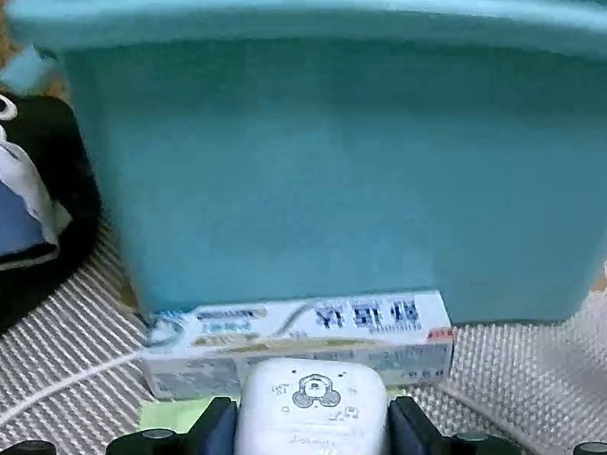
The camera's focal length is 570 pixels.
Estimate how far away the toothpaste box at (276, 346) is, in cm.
22.1
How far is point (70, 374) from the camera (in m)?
0.23
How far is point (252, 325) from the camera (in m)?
0.22
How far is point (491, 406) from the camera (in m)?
0.22
